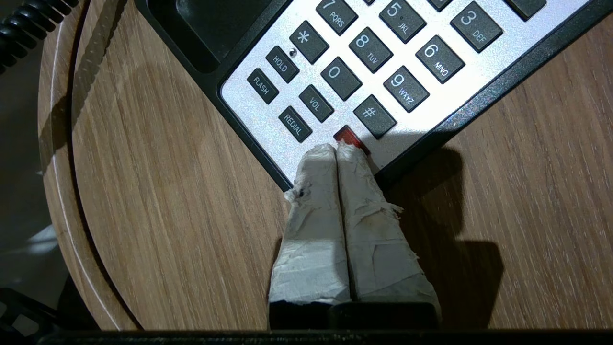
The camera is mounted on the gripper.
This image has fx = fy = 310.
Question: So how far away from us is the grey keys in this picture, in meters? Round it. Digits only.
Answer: 0.12

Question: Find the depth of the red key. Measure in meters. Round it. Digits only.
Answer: 0.13

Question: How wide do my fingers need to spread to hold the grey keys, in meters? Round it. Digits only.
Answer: 0.01

